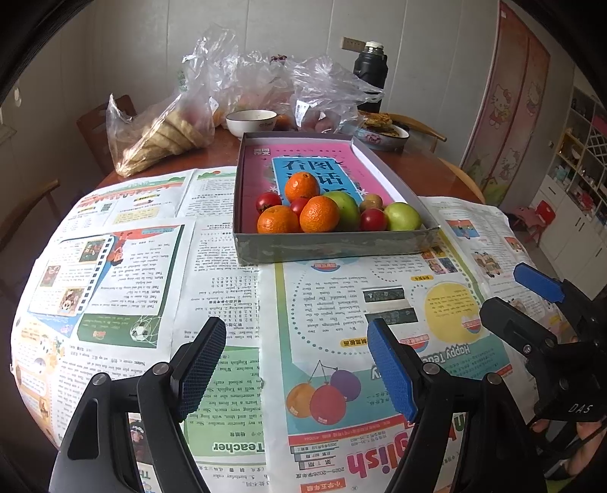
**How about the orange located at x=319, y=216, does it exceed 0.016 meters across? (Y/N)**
Y

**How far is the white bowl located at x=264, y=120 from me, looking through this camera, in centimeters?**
41.9 centimeters

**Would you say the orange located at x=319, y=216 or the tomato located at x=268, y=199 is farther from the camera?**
the tomato

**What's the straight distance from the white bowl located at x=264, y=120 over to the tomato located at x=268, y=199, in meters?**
0.280 meters

